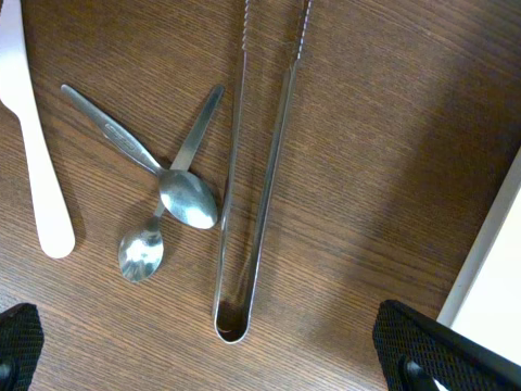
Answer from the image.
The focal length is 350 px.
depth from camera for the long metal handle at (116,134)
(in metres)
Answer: About 0.229 meters.
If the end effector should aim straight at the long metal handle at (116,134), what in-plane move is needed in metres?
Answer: Just 0.060 meters left and 0.008 meters up.
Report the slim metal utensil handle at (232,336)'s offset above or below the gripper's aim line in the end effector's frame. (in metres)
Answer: It's 0.110 meters down in the gripper's frame.
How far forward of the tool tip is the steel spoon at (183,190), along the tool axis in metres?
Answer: About 0.129 meters along the axis.
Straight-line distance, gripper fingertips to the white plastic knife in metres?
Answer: Looks like 0.207 meters.
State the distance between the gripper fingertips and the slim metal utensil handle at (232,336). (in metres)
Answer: roughly 0.147 meters
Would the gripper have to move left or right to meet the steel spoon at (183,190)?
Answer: Left.
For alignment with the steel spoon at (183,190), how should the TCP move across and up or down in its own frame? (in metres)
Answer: You'd move 0.016 meters left and 0.021 meters down.
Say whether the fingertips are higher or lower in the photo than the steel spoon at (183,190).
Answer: In the photo, the fingertips appear lower than the steel spoon at (183,190).
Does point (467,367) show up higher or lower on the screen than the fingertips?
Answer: Point (467,367) is lower in the image.
